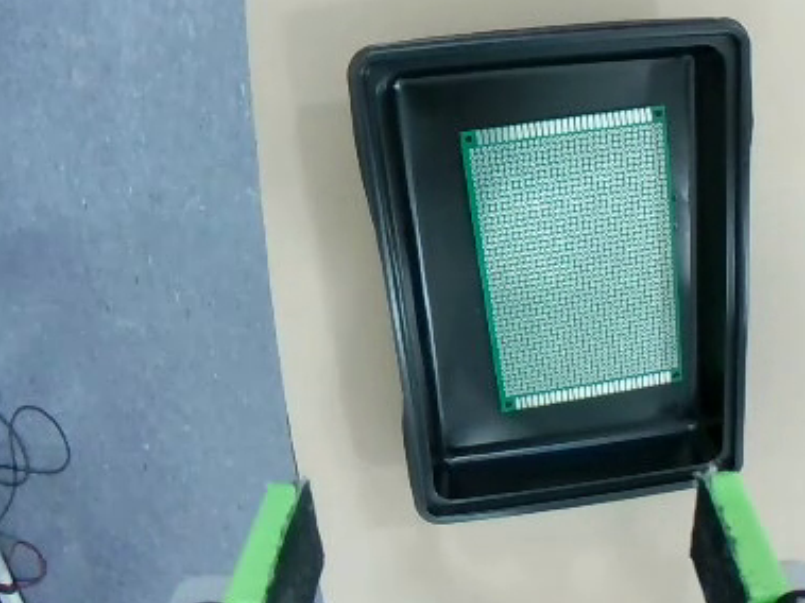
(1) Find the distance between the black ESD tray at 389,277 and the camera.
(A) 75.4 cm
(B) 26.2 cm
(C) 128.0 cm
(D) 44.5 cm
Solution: (B)
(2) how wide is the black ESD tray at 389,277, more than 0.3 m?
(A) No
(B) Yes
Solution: (A)
